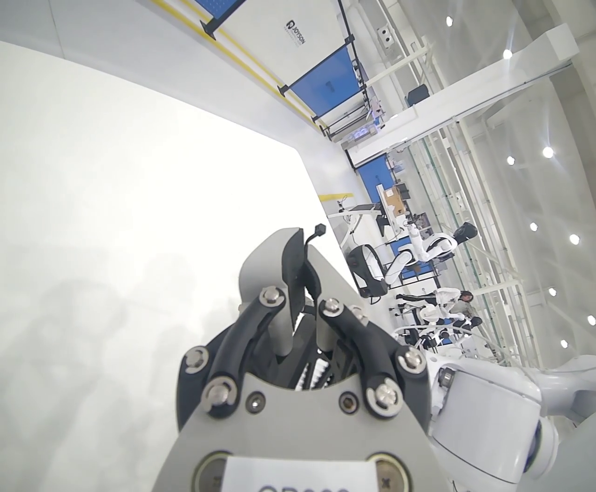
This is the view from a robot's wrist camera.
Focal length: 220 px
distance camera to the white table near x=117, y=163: 0.24 meters
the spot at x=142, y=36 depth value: 1.25 meters
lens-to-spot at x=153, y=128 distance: 0.30 meters
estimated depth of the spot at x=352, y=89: 3.58 meters
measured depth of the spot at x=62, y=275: 0.17 meters
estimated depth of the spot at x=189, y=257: 0.28 meters
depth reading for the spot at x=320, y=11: 2.12 meters
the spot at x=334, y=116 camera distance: 4.35 meters
